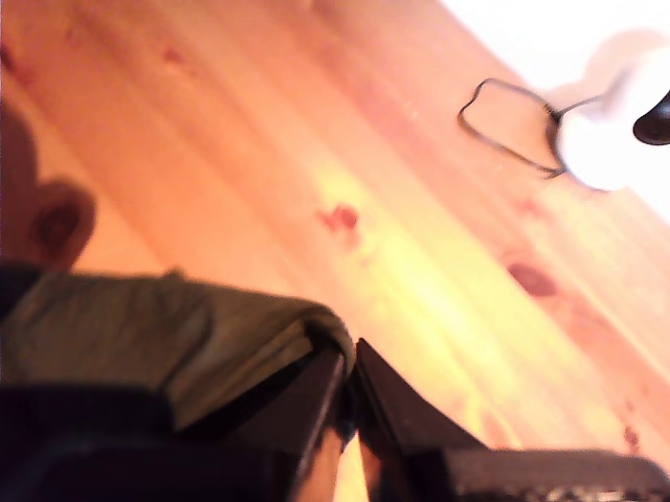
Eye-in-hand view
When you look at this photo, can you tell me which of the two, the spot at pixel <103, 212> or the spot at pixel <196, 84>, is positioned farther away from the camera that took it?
The spot at pixel <196, 84>.
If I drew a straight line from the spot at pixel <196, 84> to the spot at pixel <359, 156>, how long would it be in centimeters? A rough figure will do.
Approx. 11 centimeters.
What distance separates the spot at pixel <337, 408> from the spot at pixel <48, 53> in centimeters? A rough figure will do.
Approx. 26 centimeters.
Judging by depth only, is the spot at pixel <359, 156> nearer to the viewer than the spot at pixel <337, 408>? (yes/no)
No.
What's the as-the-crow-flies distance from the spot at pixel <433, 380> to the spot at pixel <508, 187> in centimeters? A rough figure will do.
Approx. 19 centimeters.
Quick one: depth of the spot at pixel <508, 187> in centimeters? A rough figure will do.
Approx. 38 centimeters.
